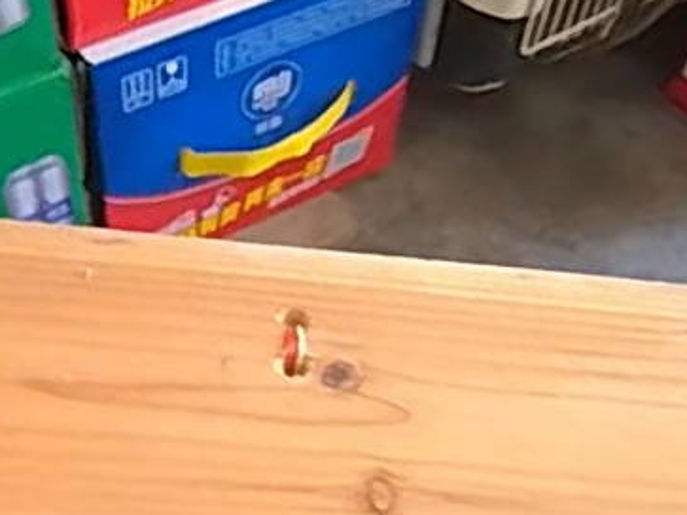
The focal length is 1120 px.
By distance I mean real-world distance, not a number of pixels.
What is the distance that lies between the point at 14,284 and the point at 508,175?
1.388 ft

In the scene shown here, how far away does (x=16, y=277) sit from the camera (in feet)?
1.347

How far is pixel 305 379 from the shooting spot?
1.310 ft

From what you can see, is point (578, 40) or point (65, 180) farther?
point (578, 40)

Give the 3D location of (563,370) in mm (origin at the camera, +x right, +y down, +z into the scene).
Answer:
(80, 42, 415)

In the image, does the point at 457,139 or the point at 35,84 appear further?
the point at 457,139

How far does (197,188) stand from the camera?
2.069 feet

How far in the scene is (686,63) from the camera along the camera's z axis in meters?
0.800

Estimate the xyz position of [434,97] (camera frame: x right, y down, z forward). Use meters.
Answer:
(0.062, -0.110, 0.788)

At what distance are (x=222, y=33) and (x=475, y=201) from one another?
0.246m

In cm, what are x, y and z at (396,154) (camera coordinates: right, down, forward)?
(3.4, -6.7, 74.3)

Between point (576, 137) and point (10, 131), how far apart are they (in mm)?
420

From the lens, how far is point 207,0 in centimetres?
54.2

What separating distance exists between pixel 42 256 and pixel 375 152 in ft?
1.076

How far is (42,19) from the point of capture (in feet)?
1.606

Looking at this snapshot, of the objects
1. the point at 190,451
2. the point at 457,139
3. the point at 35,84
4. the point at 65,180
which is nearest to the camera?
the point at 190,451

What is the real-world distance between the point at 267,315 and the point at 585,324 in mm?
119

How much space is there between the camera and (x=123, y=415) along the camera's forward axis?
0.383 m

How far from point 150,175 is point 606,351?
0.895 ft

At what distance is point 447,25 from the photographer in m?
0.645

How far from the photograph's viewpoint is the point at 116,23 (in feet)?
1.701

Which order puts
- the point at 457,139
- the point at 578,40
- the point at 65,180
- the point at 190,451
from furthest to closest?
1. the point at 457,139
2. the point at 578,40
3. the point at 65,180
4. the point at 190,451

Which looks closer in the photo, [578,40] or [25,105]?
[25,105]
